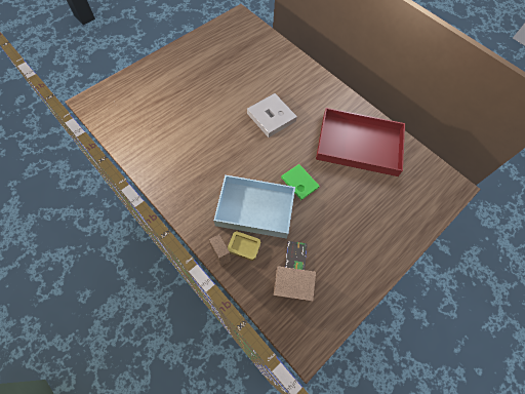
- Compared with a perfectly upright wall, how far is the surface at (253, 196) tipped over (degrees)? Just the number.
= 90
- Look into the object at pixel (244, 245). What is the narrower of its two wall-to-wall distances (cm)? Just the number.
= 4.2
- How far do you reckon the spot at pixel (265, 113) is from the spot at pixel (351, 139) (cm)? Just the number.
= 29.3
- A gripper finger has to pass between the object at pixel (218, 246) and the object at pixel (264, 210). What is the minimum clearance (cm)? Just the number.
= 4.8
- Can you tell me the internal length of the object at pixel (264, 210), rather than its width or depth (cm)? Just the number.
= 19.9
